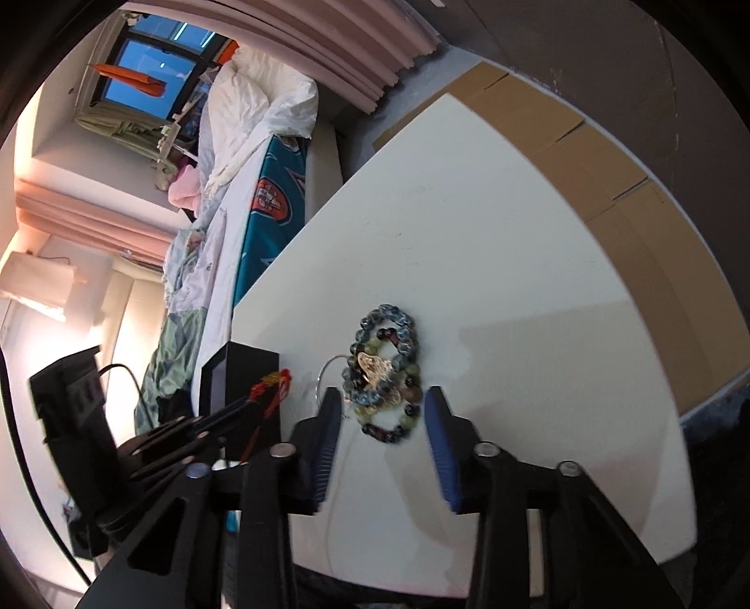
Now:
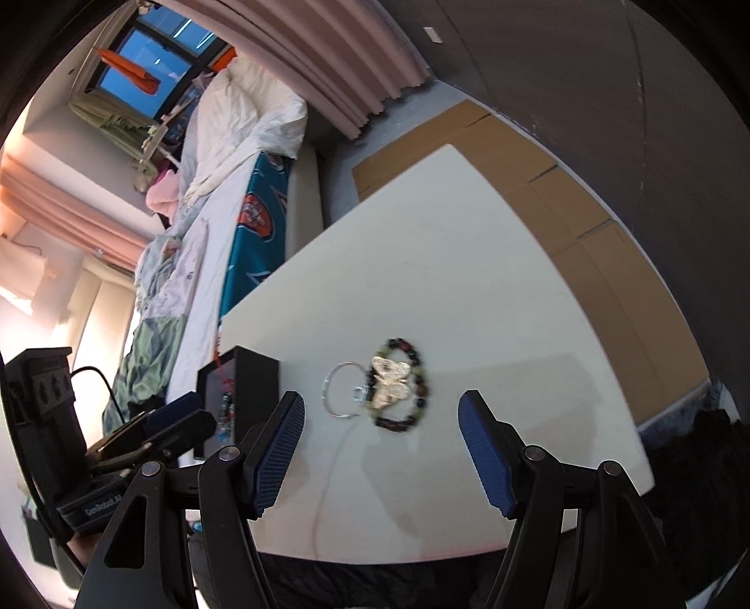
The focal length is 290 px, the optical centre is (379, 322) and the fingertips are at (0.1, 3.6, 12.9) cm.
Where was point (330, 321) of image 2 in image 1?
[323, 308]
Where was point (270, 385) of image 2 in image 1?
[267, 381]
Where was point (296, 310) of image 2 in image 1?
[293, 297]
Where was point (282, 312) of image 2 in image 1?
[282, 299]
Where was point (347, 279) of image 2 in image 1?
[340, 258]
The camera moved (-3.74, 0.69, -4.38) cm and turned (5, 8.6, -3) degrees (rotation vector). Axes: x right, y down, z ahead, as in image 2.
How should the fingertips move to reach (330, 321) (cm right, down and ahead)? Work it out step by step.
Same point in image 1: (323, 308)
Lens distortion: small
Corrected for the turn = (323, 308) rotated by (-5, -8.6, 3) degrees = (276, 329)
Parallax in x = 276 - 330 = -54 px
Pixels from centre = 276 - 379 = -103 px
Depth = (focal length · move right - pixels from centre · move ahead) / parallax = (290 · (-3.74) - (-103) · (-4.38)) / (-54) = (-1084.6 - 451.14) / (-54) = -1535.74 / (-54) = 28.4 cm
Right of the camera = (x - centre x) · depth / focal length = (330 - 379) · 28.4 / 290 = -4.8 cm
Down from the camera = (y - centre y) · depth / focal length = (321 - 322) · 28.4 / 290 = -0.1 cm
Offset = (right, down, depth) - fingertips = (-4.8, -0.1, 28.4) - (0.1, 3.6, 12.9) = (-4.9, -3.7, 15.5) cm
Between the fingers? no
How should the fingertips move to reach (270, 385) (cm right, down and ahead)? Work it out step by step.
Same point in image 1: (267, 381)
Lens distortion: small
Corrected for the turn = (267, 381) rotated by (-5, -8.6, 3) degrees = (206, 406)
Parallax in x = 206 - 270 = -64 px
Pixels from centre = 206 - 379 = -173 px
Depth = (focal length · move right - pixels from centre · move ahead) / parallax = (290 · (-3.74) - (-173) · (-4.38)) / (-64) = (-1084.6 - 757.74) / (-64) = -1842.34 / (-64) = 28.8 cm
Right of the camera ≈ -11.6 cm
Down from the camera ≈ 6.7 cm
Offset = (right, down, depth) - fingertips = (-11.6, 6.7, 28.8) - (0.1, 3.6, 12.9) = (-11.7, 3.1, 15.9) cm
Between the fingers? no
